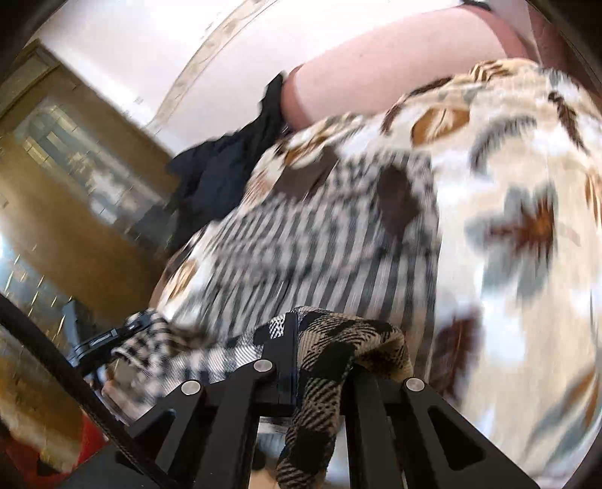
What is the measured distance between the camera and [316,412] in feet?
0.200

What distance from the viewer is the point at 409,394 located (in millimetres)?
62

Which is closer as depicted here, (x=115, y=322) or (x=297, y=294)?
(x=297, y=294)

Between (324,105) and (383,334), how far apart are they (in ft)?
2.246

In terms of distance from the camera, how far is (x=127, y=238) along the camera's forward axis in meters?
1.004

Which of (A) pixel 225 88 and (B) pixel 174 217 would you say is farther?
(B) pixel 174 217

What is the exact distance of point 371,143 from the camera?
415mm

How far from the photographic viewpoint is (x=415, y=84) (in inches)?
16.13

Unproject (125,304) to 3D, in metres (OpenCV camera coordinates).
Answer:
(-0.912, 0.246, 0.962)

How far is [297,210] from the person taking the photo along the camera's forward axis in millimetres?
425

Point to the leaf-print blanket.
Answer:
(526, 225)

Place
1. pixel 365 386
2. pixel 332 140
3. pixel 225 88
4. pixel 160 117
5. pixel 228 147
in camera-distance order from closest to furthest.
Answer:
1. pixel 365 386
2. pixel 332 140
3. pixel 228 147
4. pixel 225 88
5. pixel 160 117

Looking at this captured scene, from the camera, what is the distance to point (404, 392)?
6.4cm

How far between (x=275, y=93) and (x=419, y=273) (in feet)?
2.447

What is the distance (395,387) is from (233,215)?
0.616 meters

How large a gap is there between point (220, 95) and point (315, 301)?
1.100m

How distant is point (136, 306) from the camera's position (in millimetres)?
1009

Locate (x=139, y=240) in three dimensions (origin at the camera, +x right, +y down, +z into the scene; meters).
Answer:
(-0.871, -0.099, 1.055)
